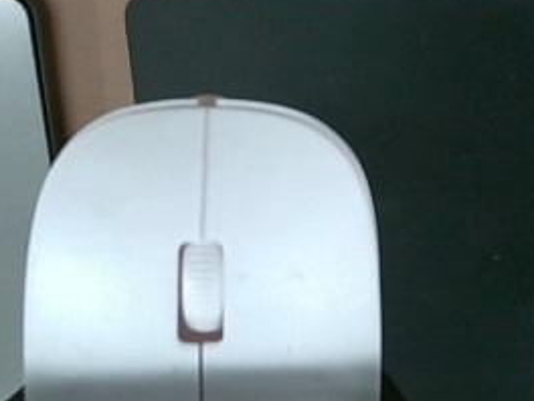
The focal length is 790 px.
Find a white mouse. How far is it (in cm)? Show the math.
Position in the image: (203, 286)
Edge pixels: (25, 349), (379, 349)
Apparent span = 379 - 25 = 354 px
Real span ~ 5.4 cm
Depth = focal length * real span / apparent span = 790 * 5.4 / 354 = 12.1 cm
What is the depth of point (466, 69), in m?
0.28
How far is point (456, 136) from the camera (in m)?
0.29
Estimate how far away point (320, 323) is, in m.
0.12
